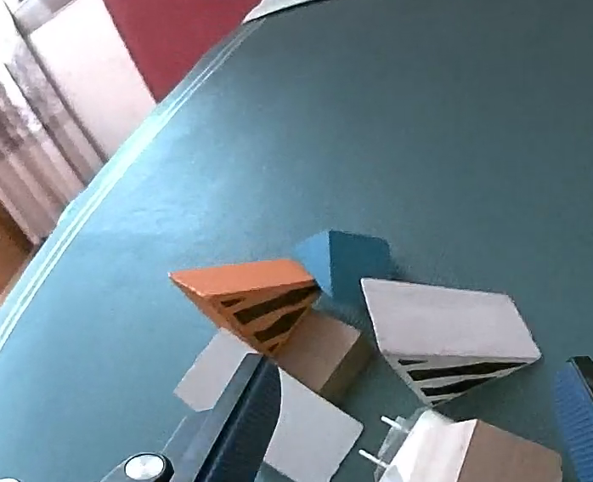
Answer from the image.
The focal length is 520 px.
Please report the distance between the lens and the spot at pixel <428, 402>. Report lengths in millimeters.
Roughly 157 millimeters from the viewpoint.
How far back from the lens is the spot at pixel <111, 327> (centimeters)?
About 28.4 centimeters from the camera.
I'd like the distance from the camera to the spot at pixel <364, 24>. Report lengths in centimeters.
The depth is 40.6 centimeters.
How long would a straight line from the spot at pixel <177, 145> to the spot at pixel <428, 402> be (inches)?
That's roughly 12.4 inches.
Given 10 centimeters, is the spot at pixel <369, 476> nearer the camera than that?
no
